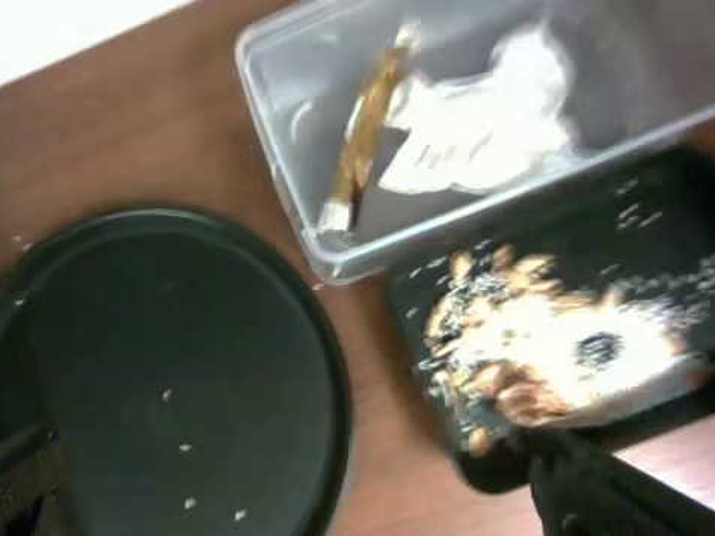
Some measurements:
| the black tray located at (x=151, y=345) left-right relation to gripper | Left |
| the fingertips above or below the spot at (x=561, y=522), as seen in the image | Above |
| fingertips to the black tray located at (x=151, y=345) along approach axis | 29.5 centimetres |
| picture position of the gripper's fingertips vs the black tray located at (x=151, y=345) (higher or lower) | Lower |
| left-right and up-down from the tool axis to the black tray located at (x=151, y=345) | 13.0 centimetres to the left; 16.9 centimetres down |
